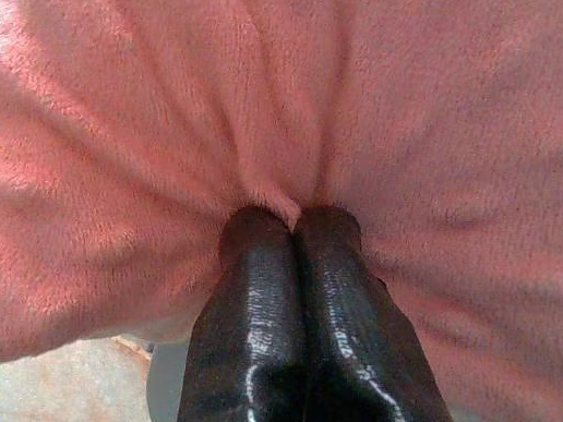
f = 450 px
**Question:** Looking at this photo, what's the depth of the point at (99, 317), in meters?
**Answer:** 0.097 meters.

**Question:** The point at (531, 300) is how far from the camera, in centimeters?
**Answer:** 8.7 centimeters.

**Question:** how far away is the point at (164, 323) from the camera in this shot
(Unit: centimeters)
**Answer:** 11.0 centimeters.

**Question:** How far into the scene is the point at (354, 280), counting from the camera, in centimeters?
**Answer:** 6.8 centimeters.

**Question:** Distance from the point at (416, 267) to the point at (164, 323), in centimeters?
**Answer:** 6.2 centimeters.

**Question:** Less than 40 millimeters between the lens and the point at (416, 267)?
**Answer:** No.

